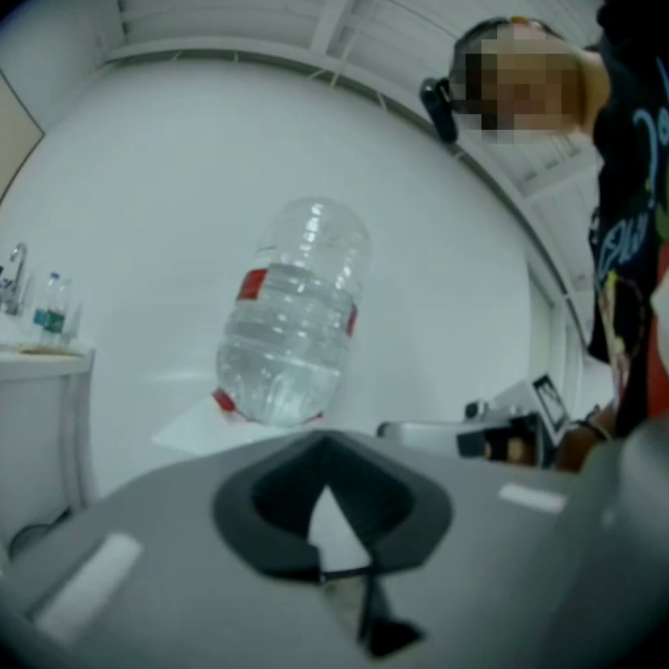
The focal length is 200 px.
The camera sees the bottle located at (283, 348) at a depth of 30 centimetres.
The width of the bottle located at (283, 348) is 21 centimetres.
